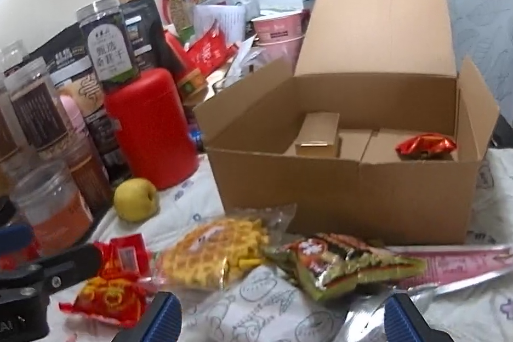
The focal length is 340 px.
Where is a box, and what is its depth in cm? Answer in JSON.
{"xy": [318, 138], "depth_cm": 37.8}
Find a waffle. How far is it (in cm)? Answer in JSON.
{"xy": [221, 250], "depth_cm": 25.0}
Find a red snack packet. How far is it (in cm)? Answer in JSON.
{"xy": [114, 296], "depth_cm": 25.8}
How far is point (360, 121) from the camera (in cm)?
46.2
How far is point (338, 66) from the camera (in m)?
0.440
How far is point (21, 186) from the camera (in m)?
0.315
